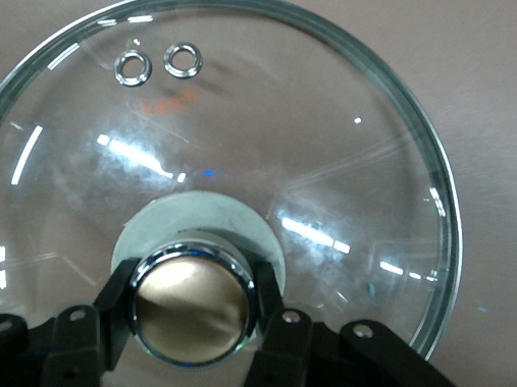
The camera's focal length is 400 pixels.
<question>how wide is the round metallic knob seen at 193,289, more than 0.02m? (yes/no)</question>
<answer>Yes</answer>
